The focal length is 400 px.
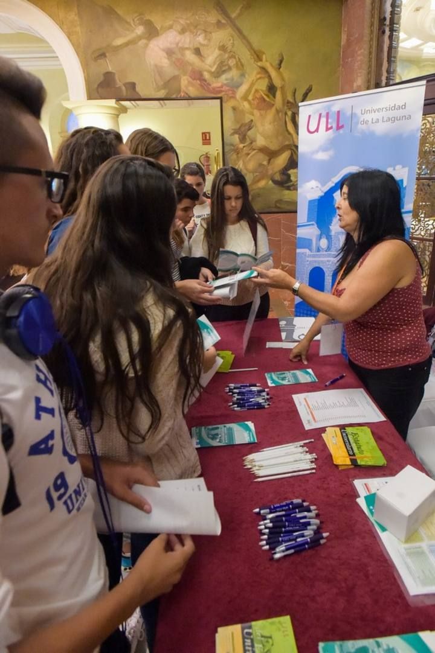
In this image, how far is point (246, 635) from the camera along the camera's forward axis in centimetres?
71

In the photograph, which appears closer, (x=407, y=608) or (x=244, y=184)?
(x=407, y=608)

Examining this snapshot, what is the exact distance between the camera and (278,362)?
1759mm

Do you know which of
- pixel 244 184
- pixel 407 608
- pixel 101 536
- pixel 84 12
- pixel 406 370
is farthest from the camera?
pixel 84 12

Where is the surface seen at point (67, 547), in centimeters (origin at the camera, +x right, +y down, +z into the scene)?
(-21, 31, 57)

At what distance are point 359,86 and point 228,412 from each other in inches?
157

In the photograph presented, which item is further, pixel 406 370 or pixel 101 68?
pixel 101 68

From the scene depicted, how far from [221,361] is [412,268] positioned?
2.69 ft

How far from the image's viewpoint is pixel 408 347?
1595mm

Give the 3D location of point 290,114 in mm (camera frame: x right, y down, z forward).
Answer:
(817, -2376, 4527)

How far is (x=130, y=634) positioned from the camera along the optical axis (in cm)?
137

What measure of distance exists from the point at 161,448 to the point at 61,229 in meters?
0.83

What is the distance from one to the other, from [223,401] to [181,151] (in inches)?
151

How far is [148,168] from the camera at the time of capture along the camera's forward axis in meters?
0.90

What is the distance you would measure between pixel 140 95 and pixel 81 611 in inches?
190

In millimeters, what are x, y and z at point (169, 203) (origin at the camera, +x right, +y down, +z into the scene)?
(-111, -285, 936)

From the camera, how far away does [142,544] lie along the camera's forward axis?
1.01m

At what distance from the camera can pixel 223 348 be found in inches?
76.6

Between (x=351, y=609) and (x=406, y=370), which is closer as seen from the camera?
(x=351, y=609)

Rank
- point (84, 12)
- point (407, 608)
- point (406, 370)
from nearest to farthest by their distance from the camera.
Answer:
point (407, 608)
point (406, 370)
point (84, 12)

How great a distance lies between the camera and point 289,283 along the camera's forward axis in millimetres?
1724

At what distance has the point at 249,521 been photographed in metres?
0.95

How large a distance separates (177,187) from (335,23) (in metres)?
3.64
